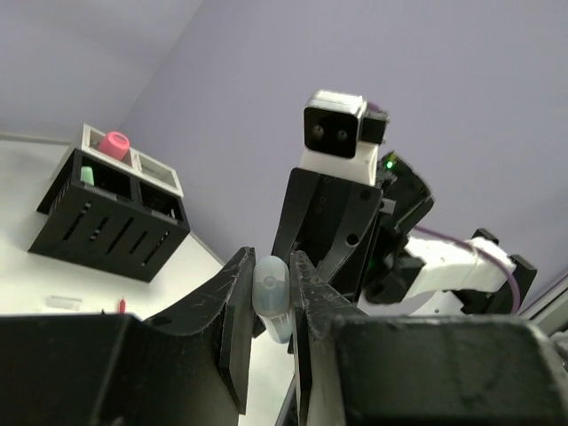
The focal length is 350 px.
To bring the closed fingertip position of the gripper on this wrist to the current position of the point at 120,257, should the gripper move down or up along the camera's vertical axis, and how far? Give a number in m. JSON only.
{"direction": "down", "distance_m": 0.046}

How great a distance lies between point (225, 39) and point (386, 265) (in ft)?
2.34

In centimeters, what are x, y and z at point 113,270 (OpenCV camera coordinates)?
(-27.7, 8.4, 55.2)

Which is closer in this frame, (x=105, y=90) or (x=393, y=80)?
(x=393, y=80)

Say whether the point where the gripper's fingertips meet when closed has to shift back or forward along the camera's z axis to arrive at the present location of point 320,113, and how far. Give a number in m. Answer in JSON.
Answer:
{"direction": "forward", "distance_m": 0.093}

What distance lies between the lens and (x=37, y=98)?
0.68 metres

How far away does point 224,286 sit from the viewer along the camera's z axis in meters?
0.10

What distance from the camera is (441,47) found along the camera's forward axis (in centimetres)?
70.9

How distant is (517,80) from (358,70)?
1.036 ft

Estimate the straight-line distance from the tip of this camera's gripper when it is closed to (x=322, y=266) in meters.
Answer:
0.08

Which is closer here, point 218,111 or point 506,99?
point 506,99

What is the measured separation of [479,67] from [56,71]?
2.747ft

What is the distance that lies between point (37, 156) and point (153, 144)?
28.5 cm

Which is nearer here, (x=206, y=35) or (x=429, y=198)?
(x=429, y=198)

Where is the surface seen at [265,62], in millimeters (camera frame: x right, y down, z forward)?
(-48, -361, 804)

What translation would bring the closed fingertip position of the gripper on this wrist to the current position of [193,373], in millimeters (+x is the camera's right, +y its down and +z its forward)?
(-8, 7, -98)

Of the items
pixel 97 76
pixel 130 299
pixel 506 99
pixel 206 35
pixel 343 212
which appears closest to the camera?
pixel 343 212

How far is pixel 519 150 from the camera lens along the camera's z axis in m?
0.70

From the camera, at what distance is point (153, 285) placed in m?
0.61

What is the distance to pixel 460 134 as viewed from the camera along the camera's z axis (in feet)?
2.38

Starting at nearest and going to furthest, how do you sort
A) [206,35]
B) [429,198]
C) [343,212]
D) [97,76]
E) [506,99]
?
[343,212], [429,198], [506,99], [97,76], [206,35]

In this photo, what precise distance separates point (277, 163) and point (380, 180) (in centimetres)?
54.1

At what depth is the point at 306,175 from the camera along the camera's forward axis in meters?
0.25

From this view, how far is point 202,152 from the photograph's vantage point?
87.2 cm

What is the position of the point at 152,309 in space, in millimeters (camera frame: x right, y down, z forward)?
(-218, 148, 560)

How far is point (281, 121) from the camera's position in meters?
0.81

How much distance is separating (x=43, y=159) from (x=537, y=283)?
103.7 cm
